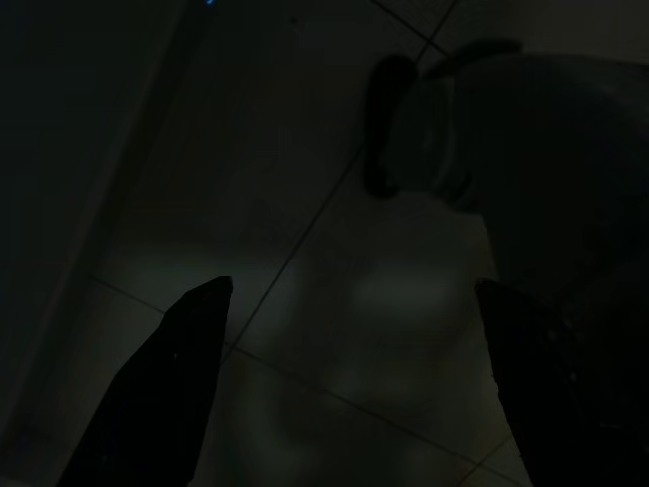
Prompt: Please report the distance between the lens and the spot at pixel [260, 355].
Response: 668 millimetres

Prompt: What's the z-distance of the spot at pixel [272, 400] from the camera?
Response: 702 millimetres

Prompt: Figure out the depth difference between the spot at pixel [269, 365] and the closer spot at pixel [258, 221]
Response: 91 millimetres

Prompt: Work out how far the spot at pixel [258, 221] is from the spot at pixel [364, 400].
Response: 378 millimetres

